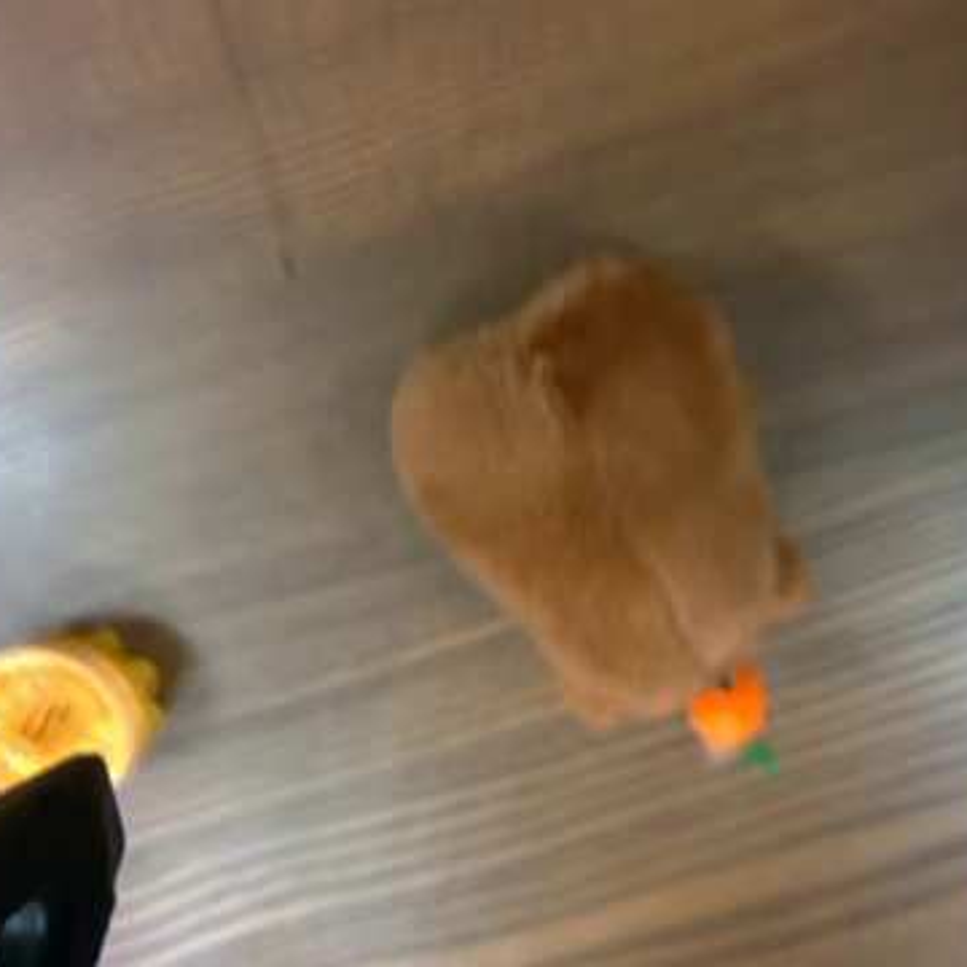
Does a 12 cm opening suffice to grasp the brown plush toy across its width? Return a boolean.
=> true
